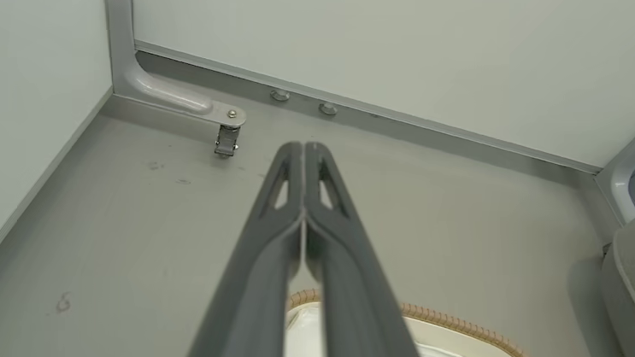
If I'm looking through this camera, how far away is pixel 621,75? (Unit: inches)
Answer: Maybe 27.5 in.
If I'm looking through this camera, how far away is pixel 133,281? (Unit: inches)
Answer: Maybe 20.7 in.
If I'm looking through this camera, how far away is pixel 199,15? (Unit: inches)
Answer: Maybe 25.8 in.
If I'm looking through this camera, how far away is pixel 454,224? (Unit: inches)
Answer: Maybe 29.5 in.
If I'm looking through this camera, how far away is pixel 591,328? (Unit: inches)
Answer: Maybe 27.0 in.
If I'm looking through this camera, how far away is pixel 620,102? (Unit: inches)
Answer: Maybe 29.0 in.
